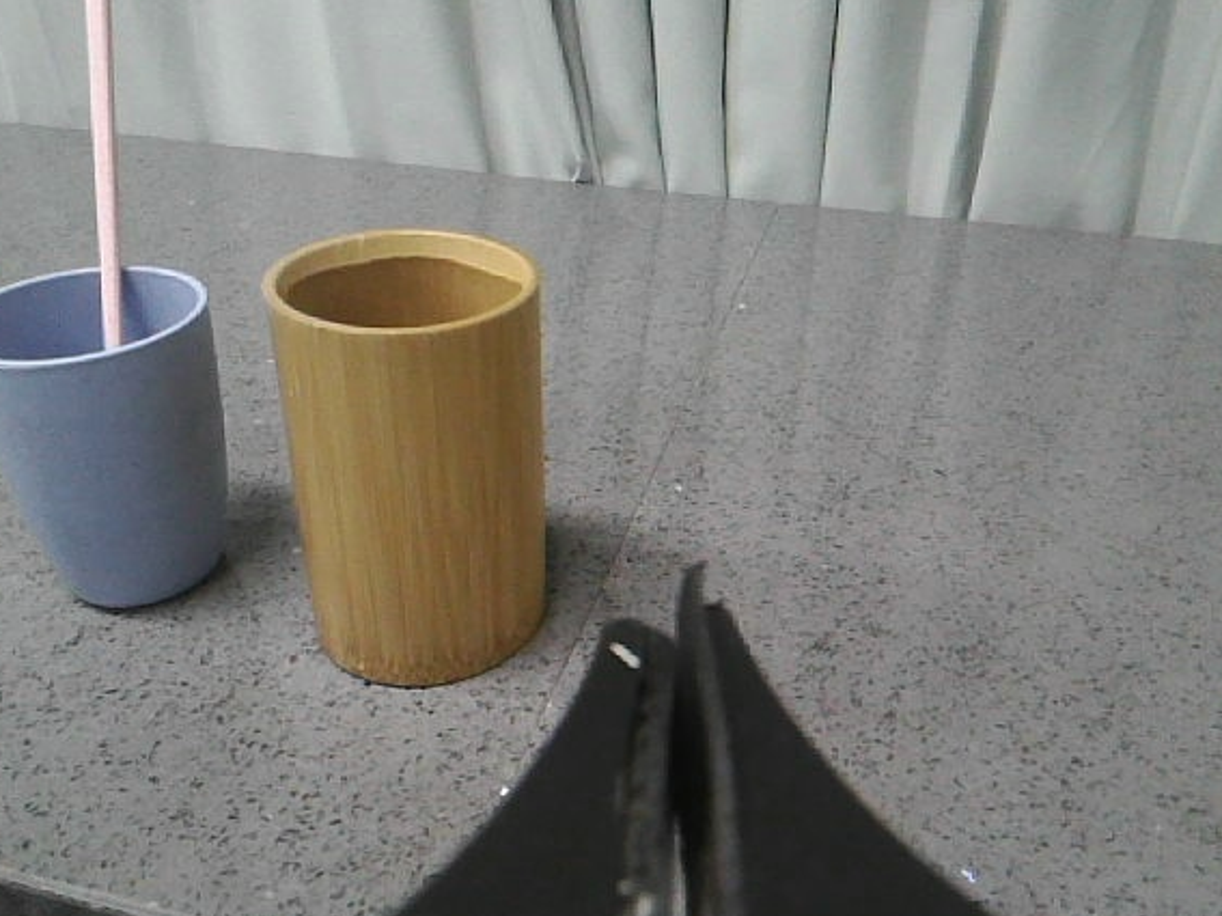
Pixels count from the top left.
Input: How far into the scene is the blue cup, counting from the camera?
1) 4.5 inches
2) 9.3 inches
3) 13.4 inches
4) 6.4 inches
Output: 3
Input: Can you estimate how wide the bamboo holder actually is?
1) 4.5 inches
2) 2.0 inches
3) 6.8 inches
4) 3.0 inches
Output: 4
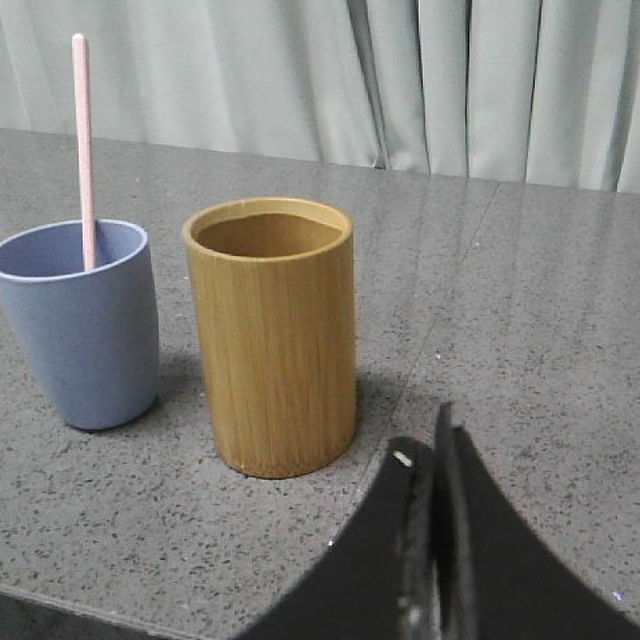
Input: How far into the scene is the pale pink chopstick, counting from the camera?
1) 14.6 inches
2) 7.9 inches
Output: 1
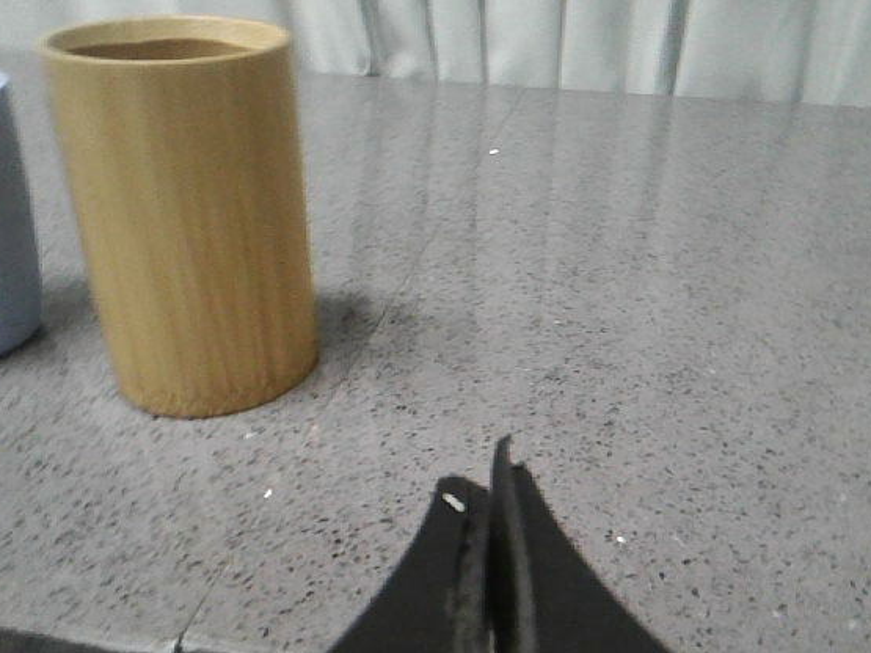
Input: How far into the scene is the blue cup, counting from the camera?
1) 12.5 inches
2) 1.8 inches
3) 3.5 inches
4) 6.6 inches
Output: 1
